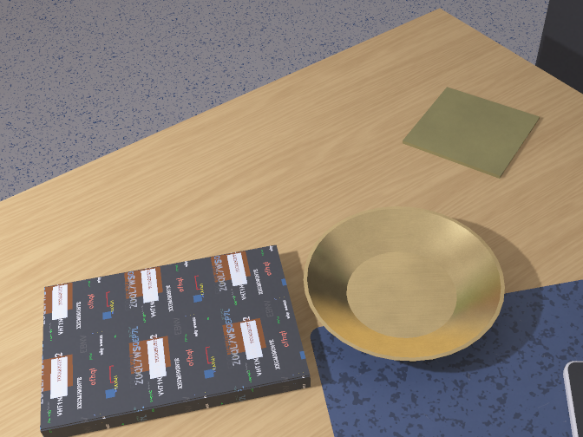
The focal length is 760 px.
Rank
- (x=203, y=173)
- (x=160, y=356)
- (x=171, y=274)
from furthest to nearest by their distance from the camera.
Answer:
(x=203, y=173), (x=171, y=274), (x=160, y=356)

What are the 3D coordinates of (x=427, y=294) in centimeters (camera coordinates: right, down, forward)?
(11.2, 6.2, 62.5)

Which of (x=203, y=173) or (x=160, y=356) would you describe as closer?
(x=160, y=356)

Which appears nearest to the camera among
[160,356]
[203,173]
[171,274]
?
[160,356]

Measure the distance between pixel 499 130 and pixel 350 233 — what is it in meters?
0.219

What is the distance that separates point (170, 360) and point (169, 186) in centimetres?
21.1

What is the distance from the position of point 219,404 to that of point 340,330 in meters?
0.106

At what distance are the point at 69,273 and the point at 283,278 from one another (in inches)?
7.47

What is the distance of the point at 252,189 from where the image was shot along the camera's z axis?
0.729 meters

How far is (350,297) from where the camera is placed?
626mm

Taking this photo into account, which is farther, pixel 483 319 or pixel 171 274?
pixel 171 274

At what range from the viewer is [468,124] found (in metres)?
0.776

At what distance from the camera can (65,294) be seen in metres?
0.629

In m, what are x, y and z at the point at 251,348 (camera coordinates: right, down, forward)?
(-0.031, 0.099, 0.584)

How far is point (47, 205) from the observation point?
0.727 m

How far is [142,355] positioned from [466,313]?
0.836 feet

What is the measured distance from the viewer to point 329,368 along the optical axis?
1.917 feet

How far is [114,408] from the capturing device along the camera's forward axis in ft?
1.813

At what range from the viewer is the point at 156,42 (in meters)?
2.310

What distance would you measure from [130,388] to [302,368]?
128 millimetres

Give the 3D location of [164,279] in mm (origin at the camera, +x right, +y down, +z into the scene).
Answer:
(-106, 51, 635)

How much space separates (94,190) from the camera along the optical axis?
0.738 m
